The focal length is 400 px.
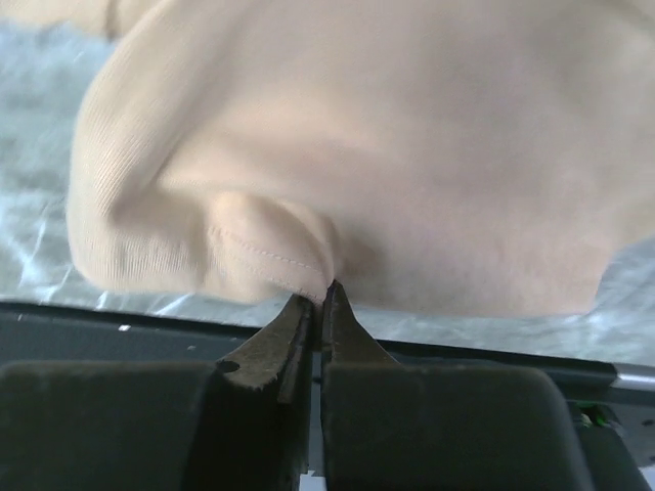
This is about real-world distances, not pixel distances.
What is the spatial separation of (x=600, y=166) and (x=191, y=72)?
12.2cm

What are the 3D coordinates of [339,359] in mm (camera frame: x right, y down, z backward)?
(1, 23, -79)

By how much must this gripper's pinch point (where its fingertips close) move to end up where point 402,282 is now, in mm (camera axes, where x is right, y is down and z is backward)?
(30, -4, -2)

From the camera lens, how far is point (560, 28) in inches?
3.86

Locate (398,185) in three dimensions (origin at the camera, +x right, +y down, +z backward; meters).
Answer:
(0.020, -0.018, -0.125)

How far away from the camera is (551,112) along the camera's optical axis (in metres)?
0.113

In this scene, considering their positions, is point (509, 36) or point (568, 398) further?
point (568, 398)

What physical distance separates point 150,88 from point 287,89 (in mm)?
33

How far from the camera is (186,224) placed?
0.126m

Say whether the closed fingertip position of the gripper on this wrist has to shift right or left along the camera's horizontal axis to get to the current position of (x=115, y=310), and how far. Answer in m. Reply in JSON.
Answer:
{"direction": "left", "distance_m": 0.079}

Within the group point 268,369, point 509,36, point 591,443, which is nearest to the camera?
point 268,369

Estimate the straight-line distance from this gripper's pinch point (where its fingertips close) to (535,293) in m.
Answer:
0.083

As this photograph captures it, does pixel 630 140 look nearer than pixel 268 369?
No

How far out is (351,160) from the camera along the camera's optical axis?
118 mm

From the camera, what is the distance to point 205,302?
0.152m

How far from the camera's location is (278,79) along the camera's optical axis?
10.3cm

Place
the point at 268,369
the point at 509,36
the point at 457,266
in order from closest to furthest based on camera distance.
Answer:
1. the point at 268,369
2. the point at 509,36
3. the point at 457,266

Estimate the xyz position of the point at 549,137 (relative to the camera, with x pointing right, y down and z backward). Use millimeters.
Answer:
(63, -31, -118)

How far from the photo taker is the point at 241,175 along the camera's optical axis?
11.7 cm

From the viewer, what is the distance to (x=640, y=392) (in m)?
0.213

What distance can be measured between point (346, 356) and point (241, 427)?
3.6 centimetres

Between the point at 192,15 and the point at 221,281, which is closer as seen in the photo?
the point at 192,15

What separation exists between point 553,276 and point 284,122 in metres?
0.115

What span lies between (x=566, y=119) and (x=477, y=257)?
0.173ft

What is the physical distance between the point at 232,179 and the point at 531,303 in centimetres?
12.3

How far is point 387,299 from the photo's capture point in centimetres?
15.6

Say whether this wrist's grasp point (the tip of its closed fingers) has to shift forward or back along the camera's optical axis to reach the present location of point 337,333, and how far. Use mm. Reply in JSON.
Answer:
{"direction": "back", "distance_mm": 54}
